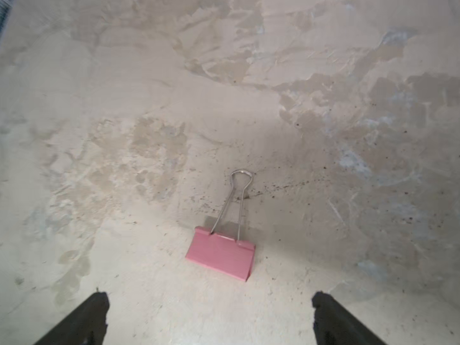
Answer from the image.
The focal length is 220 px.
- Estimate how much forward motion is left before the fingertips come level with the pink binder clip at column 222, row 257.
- About 71mm.
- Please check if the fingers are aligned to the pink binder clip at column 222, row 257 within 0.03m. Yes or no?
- No.
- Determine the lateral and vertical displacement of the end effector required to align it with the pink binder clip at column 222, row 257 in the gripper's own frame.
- Right 9mm, down 41mm.
